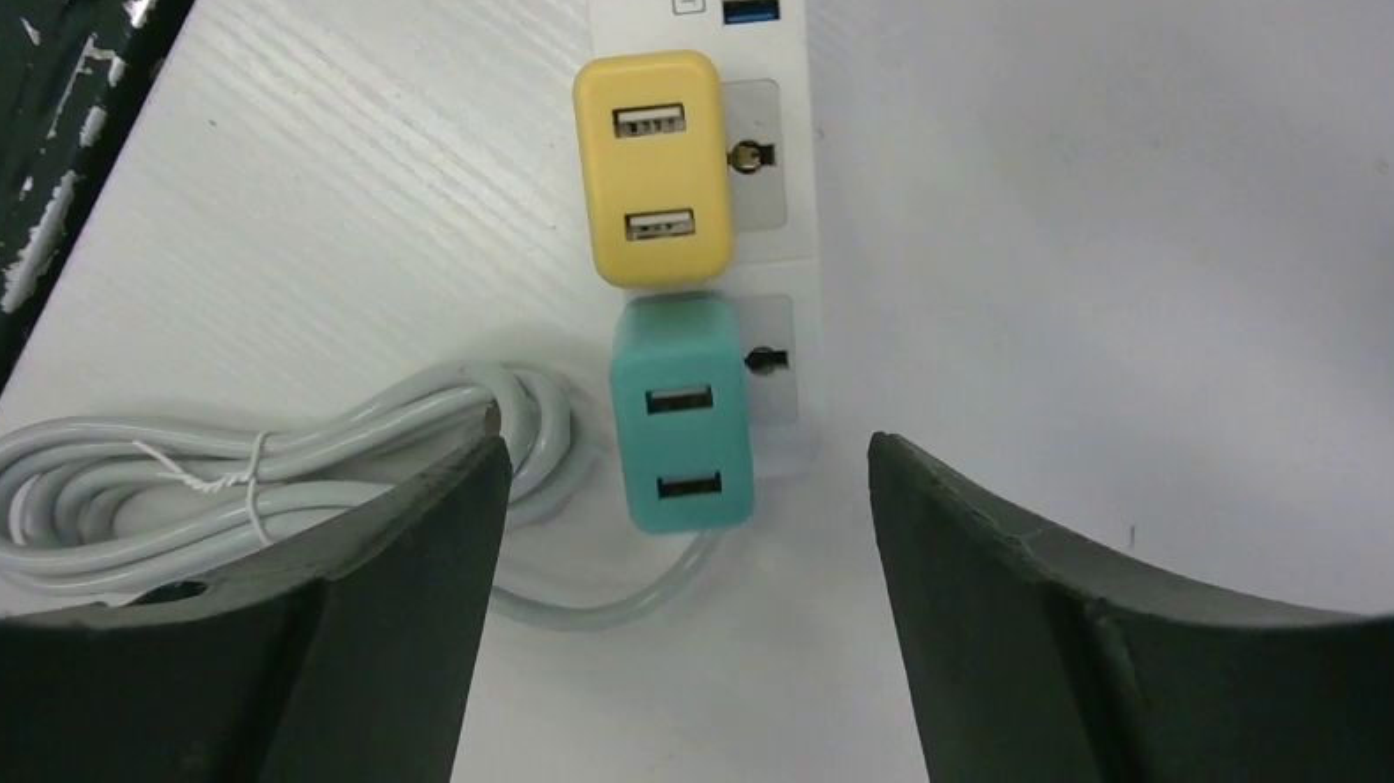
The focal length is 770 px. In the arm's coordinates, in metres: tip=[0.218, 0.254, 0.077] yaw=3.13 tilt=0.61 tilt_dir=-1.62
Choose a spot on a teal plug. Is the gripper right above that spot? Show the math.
Teal plug: pixel (678, 355)
Where the gripper would land: (685, 448)
Offset right in the picture ≈ -0.001 m
Offset up in the picture ≈ 0.019 m
Picture right, in the arm's axes = (cos(yaw), sin(yaw)) = (cos(3.13), sin(3.13)) = (-1.000, 0.012)
Picture up, in the arm's axes = (-sin(yaw), cos(yaw)) = (-0.012, -1.000)
Move = offset right × picture right + offset up × picture up = -0.001 × (-1.000, 0.012) + 0.019 × (-0.012, -1.000) = (0.001, -0.019) m
Goal = tip + move = (0.218, 0.254) + (0.001, -0.019) = (0.219, 0.235) m
Length of the move = √(0.001² + (-0.019)²) = 0.019 m
Lined up (within 0.02 m)? 0.019 < 0.02, so yes
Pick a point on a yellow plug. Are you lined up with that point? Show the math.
Yellow plug: pixel (648, 96)
Where the gripper would land: (685, 448)
Offset right in the picture ≈ -0.006 m
Offset up in the picture ≈ 0.065 m
Picture right, in the arm's axes = (cos(yaw), sin(yaw)) = (cos(3.13), sin(3.13)) = (-1.000, 0.012)
Picture up, in the arm's axes = (-sin(yaw), cos(yaw)) = (-0.012, -1.000)
Move = offset right × picture right + offset up × picture up = -0.006 × (-1.000, 0.012) + 0.065 × (-0.012, -1.000) = (0.005, -0.065) m
Goal = tip + move = (0.218, 0.254) + (0.005, -0.065) = (0.223, 0.189) m
Length of the move = √(0.005² + (-0.065)²) = 0.065 m
Lined up (within 0.02 m)? 0.065 ≥ 0.02, so no
